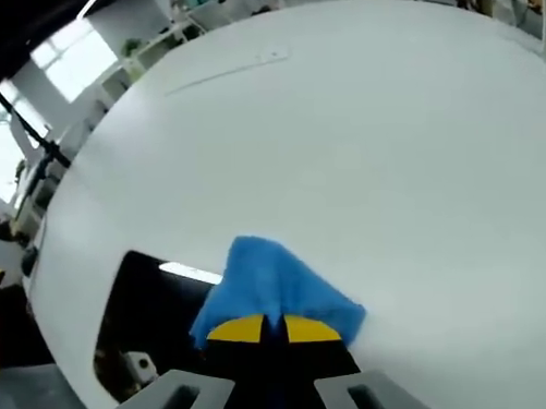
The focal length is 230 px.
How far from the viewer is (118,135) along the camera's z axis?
448 millimetres

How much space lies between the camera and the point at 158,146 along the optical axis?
31.7 cm

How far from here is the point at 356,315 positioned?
4.32 inches

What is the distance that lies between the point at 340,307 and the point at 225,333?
5.9 cm

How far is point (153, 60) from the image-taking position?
9.622 feet

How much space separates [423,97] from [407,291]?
212 mm

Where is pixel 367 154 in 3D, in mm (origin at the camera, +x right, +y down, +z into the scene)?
(82, -44, 184)

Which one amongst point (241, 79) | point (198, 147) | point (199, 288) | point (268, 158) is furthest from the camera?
point (241, 79)

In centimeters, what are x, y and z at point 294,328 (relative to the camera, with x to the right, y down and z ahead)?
(1.0, 5.4, 9.0)

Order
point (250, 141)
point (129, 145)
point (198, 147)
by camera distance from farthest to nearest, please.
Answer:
point (129, 145), point (198, 147), point (250, 141)

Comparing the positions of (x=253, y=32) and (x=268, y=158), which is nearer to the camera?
(x=268, y=158)

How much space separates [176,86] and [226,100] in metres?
0.253

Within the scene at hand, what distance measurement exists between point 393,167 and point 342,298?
11.7cm

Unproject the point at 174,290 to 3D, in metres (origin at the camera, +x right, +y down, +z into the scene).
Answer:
(-0.081, 0.071, 0.168)

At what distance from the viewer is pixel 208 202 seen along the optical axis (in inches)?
8.42

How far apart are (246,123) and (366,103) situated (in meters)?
0.141

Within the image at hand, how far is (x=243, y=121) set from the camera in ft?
0.879

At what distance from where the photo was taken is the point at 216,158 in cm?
24.5

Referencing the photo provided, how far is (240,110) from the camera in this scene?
0.938 ft

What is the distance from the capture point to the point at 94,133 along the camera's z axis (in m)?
0.608

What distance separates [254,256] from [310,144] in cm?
12.7

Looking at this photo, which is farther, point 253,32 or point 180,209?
point 253,32

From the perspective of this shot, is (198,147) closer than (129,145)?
Yes
